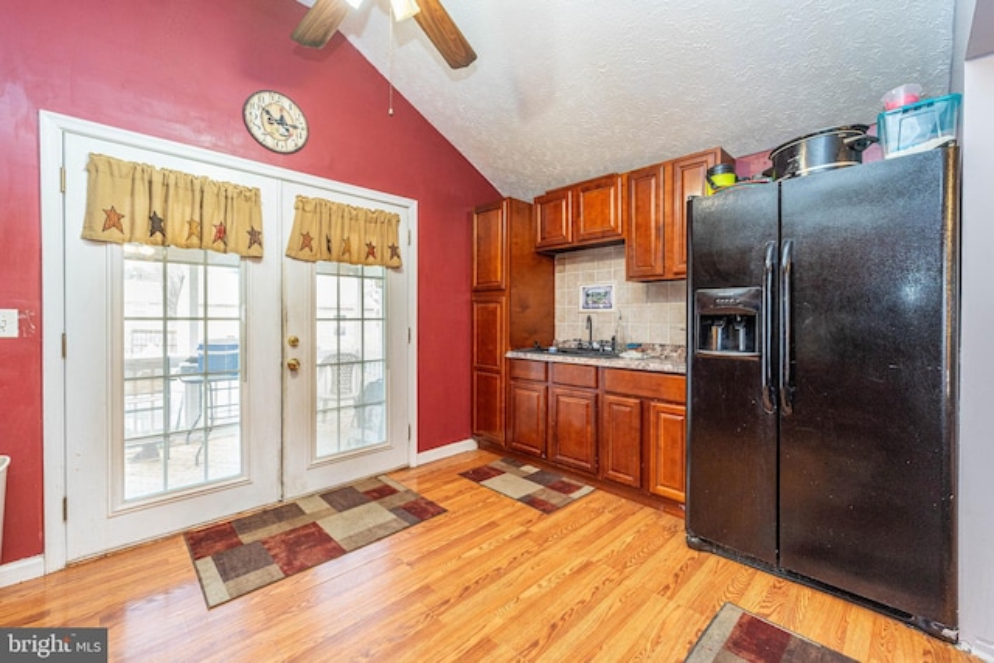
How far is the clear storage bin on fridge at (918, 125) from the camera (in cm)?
160.2
